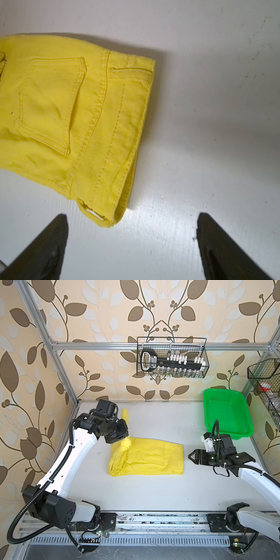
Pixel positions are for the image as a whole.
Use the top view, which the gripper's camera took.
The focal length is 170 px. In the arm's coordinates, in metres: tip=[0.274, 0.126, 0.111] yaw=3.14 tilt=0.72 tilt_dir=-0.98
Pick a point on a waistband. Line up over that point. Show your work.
Waistband: pixel (120, 124)
Where the gripper would land: (169, 186)
Offset right in the image ≈ -0.047 m
Offset up in the image ≈ 0.063 m
Image right, in the arm's axes = (cos(yaw), sin(yaw)) = (cos(3.14), sin(3.14)) = (-1.000, 0.002)
Image up, in the arm's axes = (-sin(yaw), cos(yaw)) = (-0.002, -1.000)
Move = offset right × image right + offset up × image up = -0.047 × (-1.000, 0.002) + 0.063 × (-0.002, -1.000) = (0.047, -0.063) m
Target = tip + move = (0.274, 0.126) + (0.047, -0.063) = (0.321, 0.063) m
Length of the move = √(0.047² + (-0.063)²) = 0.079 m
Lined up before moving (within 0.02 m)? 0.079 ≥ 0.02, so no
